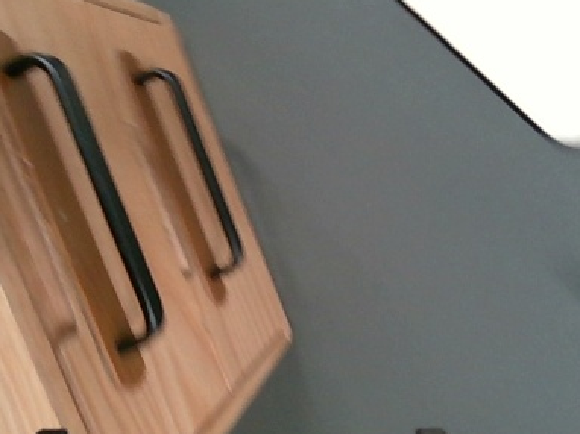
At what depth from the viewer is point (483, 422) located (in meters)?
0.551

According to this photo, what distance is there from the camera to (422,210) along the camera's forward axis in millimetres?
533

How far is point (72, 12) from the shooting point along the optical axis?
1.267 ft

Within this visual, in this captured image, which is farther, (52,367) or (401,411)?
(401,411)

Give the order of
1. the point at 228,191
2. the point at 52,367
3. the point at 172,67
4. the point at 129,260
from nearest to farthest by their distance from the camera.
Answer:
the point at 52,367 → the point at 129,260 → the point at 172,67 → the point at 228,191

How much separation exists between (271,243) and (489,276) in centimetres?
20.5

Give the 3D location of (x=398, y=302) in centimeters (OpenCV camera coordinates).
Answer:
(10.2, 8.1, 55.2)

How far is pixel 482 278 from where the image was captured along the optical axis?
20.87 inches

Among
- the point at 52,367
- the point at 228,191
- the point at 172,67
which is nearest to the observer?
the point at 52,367

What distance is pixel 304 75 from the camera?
539 mm

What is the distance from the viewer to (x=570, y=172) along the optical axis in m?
0.498

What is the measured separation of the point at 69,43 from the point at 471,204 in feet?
1.151

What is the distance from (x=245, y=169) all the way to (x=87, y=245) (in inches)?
10.40

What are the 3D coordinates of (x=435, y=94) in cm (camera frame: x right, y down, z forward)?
(12.5, -10.6, 51.5)

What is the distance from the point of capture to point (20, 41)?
12.78 inches

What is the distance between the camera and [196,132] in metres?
0.461

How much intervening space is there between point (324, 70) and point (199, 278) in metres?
0.225

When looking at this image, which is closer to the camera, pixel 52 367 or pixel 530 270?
pixel 52 367

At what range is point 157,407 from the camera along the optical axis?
1.087ft

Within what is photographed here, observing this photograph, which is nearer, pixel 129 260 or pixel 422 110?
pixel 129 260

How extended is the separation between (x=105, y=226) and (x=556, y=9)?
392 millimetres

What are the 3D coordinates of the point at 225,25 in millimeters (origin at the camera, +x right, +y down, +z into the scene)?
(-60, -178, 548)

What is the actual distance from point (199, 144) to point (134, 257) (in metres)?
0.160
